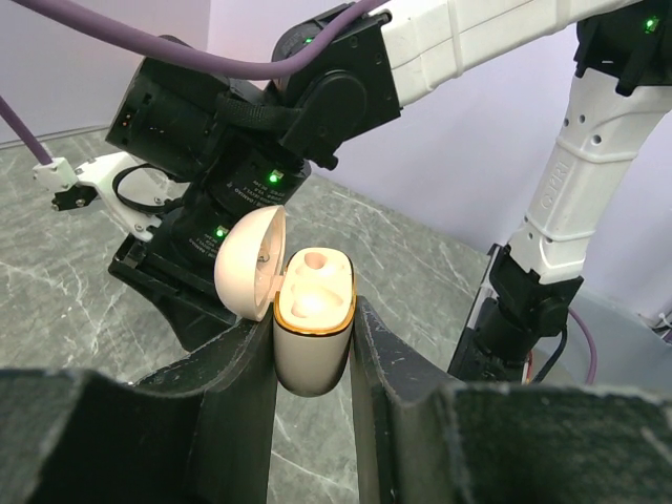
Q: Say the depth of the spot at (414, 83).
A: That's 24.4 cm.
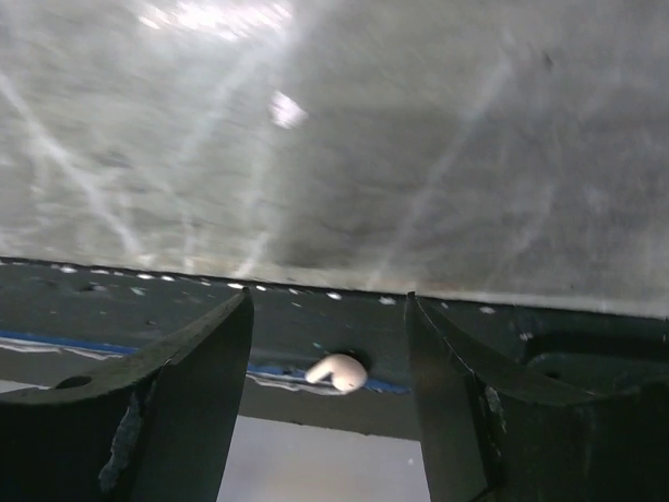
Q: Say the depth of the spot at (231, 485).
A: That's 33.8 cm.
